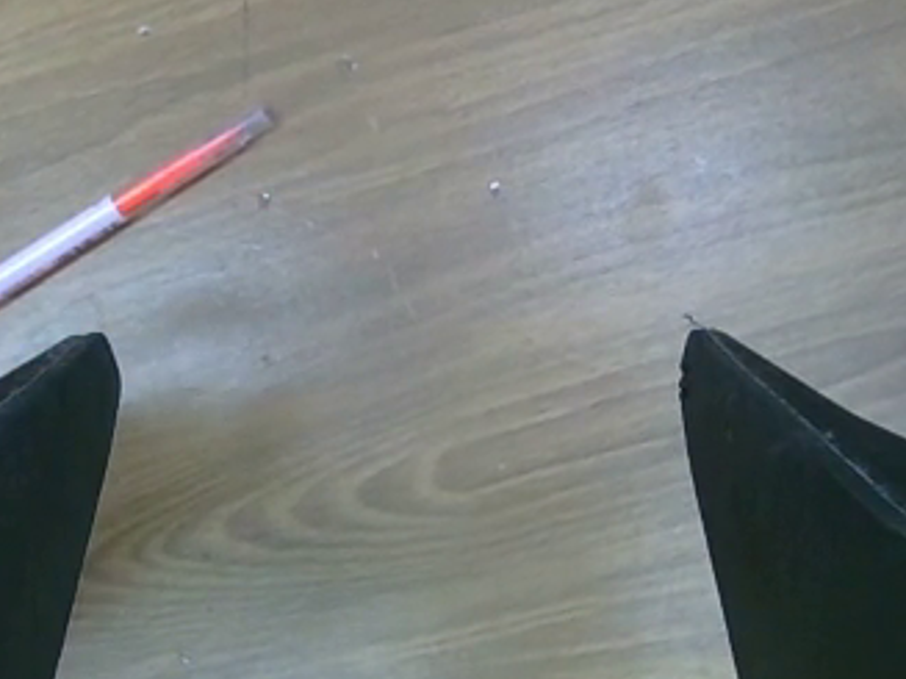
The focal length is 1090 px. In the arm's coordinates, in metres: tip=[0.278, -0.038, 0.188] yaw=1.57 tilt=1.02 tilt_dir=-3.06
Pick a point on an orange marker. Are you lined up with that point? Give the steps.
Orange marker: pixel (167, 181)
Spot straight below the gripper: (501, 364)
Gap right in the picture ≈ -0.100 m
Gap up in the picture ≈ 0.057 m
Picture right, in the arm's axes = (cos(yaw), sin(yaw)) = (cos(1.57), sin(1.57)) = (0.001, 1.000)
Picture up, in the arm's axes = (-sin(yaw), cos(yaw)) = (-1.000, 0.001)
Move = gap right · picture right + gap up · picture up = -0.100 · (0.001, 1.000) + 0.057 · (-1.000, 0.001) = (-0.057, -0.100) m
Goal = tip + move = (0.278, -0.038) + (-0.057, -0.100) = (0.221, -0.138) m
Distance to move = √((-0.057)² + (-0.100)²) = 0.115 m
Lined up (within 0.02 m)? 0.115 ≥ 0.02, so no
